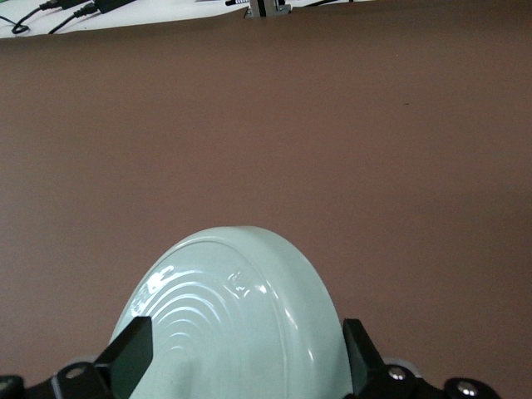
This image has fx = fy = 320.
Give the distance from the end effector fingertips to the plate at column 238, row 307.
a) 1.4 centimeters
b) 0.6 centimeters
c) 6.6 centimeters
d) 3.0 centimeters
d

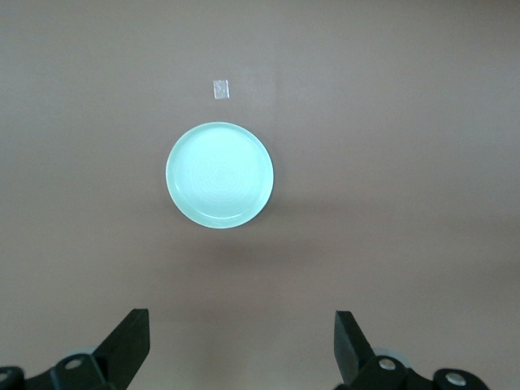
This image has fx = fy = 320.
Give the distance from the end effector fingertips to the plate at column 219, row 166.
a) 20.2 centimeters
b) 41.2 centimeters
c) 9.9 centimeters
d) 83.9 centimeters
b

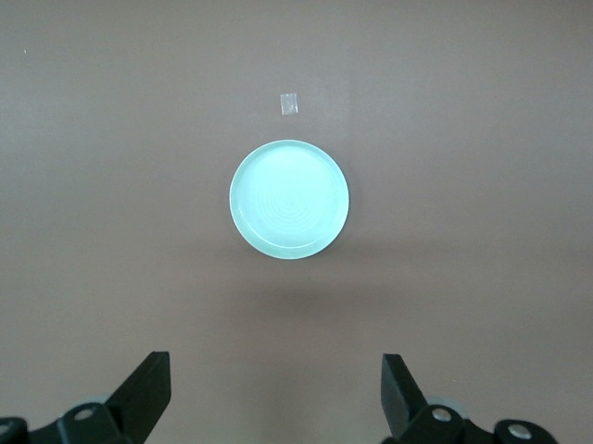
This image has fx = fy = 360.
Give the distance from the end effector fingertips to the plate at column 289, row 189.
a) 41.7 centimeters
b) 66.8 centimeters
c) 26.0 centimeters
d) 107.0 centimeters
a

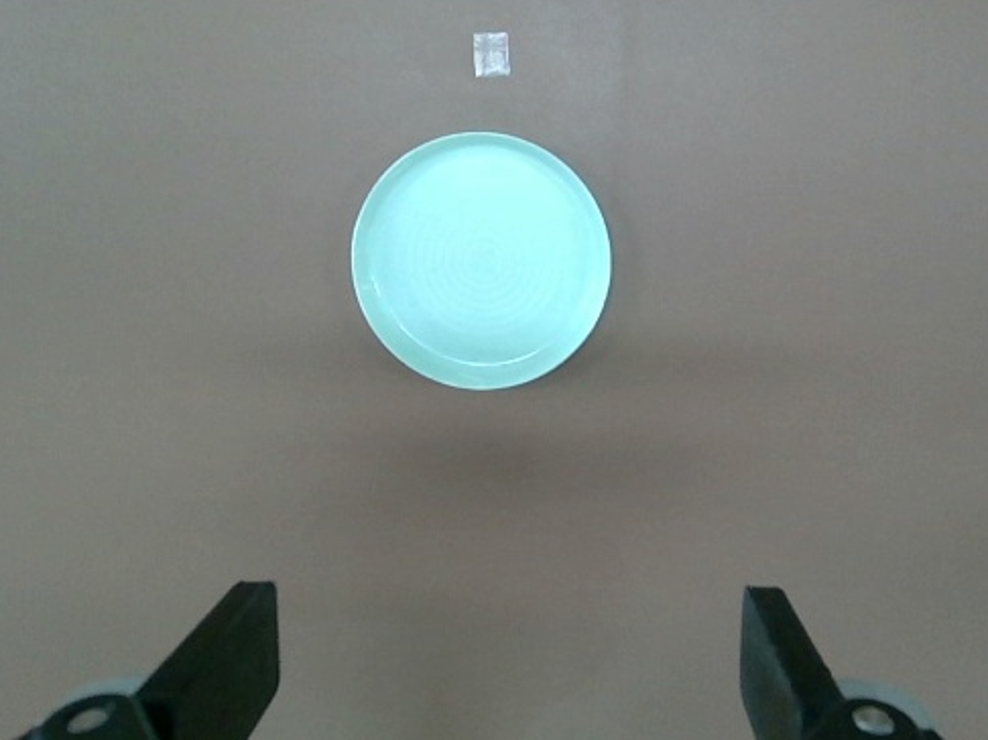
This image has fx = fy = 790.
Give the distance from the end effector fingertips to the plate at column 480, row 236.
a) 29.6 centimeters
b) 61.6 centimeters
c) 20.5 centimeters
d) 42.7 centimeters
d

